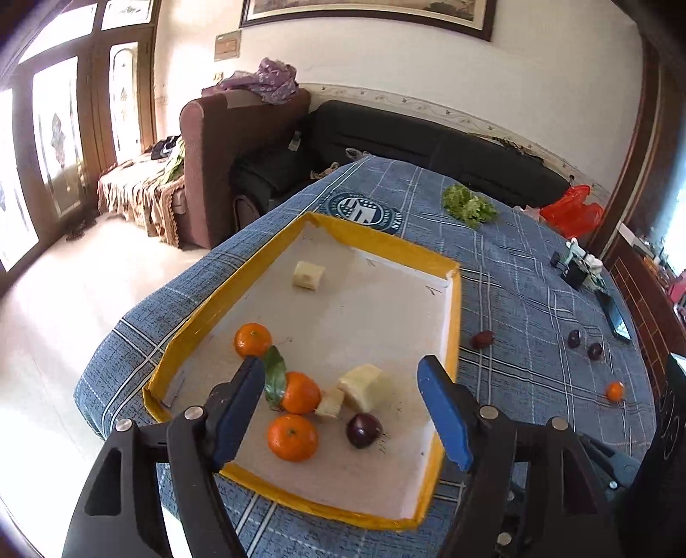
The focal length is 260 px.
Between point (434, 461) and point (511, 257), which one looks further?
point (511, 257)

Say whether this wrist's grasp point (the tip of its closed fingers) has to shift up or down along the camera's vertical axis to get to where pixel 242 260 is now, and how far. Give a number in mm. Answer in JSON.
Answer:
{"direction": "up", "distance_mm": 71}

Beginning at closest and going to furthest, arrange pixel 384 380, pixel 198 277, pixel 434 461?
pixel 434 461 < pixel 384 380 < pixel 198 277

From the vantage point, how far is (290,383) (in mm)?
185

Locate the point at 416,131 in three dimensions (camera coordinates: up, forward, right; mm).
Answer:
(930, 1316, 439)

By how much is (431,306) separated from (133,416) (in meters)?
0.344

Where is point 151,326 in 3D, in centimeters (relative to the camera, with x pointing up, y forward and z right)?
(-3.9, 22.1, -19.9)

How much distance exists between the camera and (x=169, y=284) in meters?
0.273

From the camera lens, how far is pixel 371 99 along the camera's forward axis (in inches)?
56.40

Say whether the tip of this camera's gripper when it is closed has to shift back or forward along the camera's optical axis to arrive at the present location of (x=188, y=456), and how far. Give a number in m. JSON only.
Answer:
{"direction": "back", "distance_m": 0.079}

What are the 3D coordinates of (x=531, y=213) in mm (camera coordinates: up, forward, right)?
(365, 1002, 921)

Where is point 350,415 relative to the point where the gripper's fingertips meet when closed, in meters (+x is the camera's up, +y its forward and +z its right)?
(-0.071, 0.073, 0.007)

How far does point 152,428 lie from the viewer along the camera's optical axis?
0.205 ft

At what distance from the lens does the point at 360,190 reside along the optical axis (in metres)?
0.526

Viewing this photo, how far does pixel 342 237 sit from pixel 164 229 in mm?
1563

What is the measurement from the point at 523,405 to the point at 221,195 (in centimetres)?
150.0

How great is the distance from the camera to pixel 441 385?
8.7cm

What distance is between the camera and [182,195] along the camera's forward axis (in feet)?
4.021

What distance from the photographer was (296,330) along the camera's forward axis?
0.263 metres

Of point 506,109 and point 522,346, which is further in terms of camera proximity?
point 506,109

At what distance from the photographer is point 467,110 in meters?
1.260

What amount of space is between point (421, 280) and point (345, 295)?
0.115 metres

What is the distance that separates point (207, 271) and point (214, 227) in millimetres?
1250

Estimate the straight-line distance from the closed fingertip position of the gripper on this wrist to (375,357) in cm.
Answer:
13.2

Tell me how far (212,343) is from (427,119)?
176.6cm

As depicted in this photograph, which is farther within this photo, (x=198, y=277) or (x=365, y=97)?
(x=365, y=97)

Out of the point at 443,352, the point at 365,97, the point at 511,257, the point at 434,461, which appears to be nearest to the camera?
the point at 434,461
